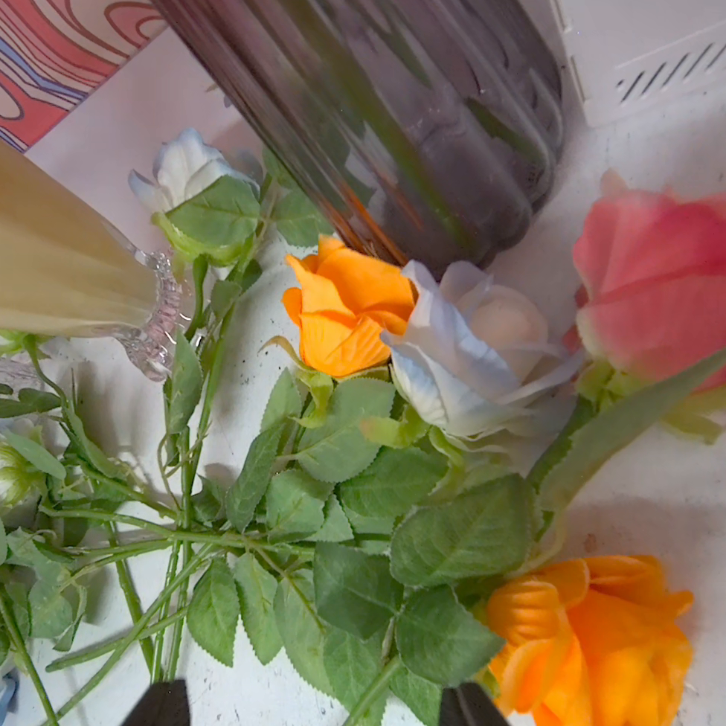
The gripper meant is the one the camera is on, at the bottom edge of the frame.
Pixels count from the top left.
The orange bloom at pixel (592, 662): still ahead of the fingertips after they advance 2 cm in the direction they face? Yes.
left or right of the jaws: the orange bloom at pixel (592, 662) Right.
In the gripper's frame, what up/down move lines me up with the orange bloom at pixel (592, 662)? Down by 3.0 cm.
